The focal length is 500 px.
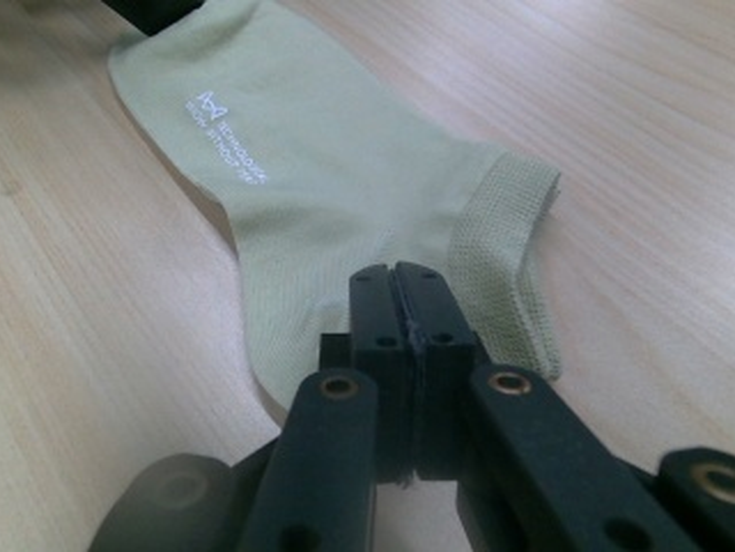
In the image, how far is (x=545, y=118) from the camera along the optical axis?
0.600 ft

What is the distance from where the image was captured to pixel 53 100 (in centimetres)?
16.9

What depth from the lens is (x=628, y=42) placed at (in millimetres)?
214

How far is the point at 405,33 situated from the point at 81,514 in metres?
0.197

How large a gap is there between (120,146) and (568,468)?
159 mm

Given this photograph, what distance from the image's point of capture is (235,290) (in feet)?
0.422

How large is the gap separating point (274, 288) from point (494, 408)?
6.7 cm

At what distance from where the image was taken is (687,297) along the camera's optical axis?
0.473 feet

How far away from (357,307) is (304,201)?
0.062 metres

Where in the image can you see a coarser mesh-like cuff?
[506, 247]

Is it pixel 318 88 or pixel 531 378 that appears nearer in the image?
pixel 531 378

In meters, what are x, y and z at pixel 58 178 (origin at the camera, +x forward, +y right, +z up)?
(0.150, -0.096, 0.030)

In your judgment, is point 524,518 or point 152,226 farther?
point 152,226

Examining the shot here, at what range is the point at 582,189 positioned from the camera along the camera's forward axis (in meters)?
0.164

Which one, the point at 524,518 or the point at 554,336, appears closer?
the point at 524,518

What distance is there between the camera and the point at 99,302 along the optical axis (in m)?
0.128

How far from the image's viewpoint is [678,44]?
0.705 feet

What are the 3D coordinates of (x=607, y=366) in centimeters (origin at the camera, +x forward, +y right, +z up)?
(13.0, 6.1, -2.3)
